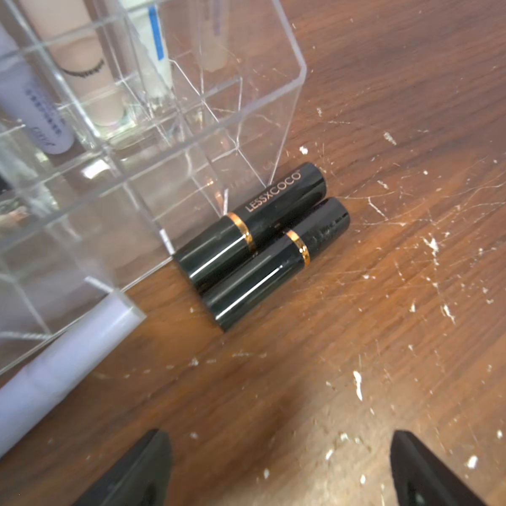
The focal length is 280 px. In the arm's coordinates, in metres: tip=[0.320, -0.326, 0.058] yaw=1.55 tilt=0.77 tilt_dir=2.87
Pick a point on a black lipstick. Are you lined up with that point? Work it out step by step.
Black lipstick: at (232, 297)
Going straight down, the gripper lands at: (258, 415)
Gap right in the picture ≈ -0.015 m
Gap up in the picture ≈ 0.047 m
Picture right, in the arm's axes = (cos(yaw), sin(yaw)) = (cos(1.55), sin(1.55)) = (0.021, 1.000)
Picture up, in the arm's axes = (-sin(yaw), cos(yaw)) = (-1.000, 0.021)
Move = gap right × picture right + gap up × picture up = -0.015 × (0.021, 1.000) + 0.047 × (-1.000, 0.021) = (-0.047, -0.014) m
Target = tip + move = (0.320, -0.326) + (-0.047, -0.014) = (0.273, -0.340) m
Distance to move = √((-0.047)² + (-0.014)²) = 0.049 m
Lined up (within 0.02 m)? 0.049 ≥ 0.02, so no
